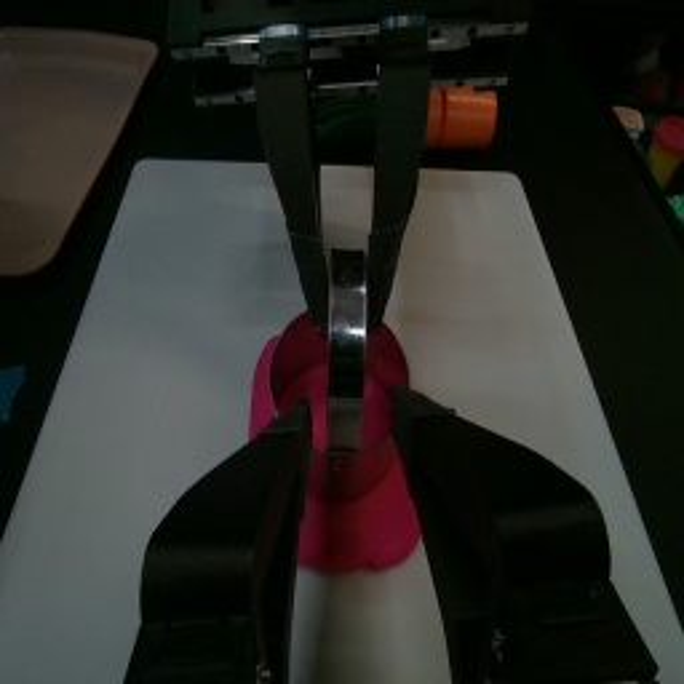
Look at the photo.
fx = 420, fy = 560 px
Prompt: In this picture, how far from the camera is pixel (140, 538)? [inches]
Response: 6.6 in

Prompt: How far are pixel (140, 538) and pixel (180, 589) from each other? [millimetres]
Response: 117 mm

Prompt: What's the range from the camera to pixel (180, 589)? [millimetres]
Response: 70 mm

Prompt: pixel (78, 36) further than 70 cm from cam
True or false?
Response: False

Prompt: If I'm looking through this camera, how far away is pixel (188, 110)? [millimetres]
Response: 324 mm

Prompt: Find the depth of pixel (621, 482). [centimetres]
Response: 19.0 cm

